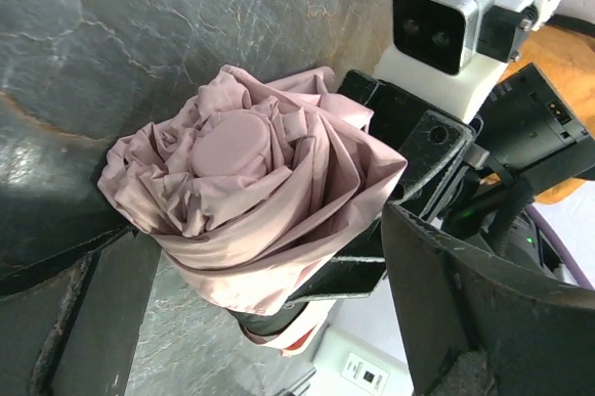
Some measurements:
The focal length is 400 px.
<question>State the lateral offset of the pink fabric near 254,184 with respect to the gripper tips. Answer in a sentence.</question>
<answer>I'd say 0.003 metres left.</answer>
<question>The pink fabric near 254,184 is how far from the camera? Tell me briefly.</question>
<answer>0.110 metres, roughly.</answer>
